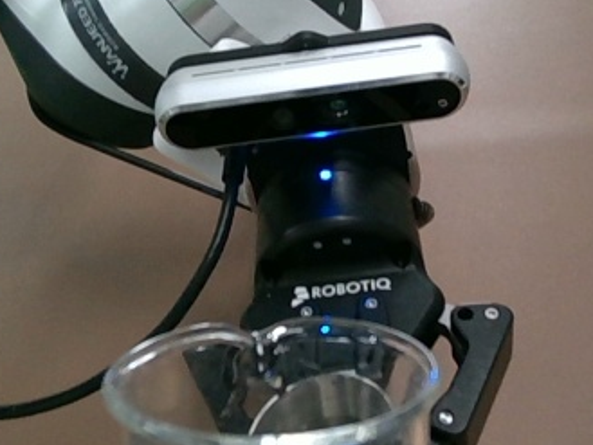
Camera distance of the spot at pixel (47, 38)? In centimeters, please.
30.7cm.
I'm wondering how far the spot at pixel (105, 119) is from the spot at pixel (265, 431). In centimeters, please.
20.3cm.
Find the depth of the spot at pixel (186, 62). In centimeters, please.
22.9cm.
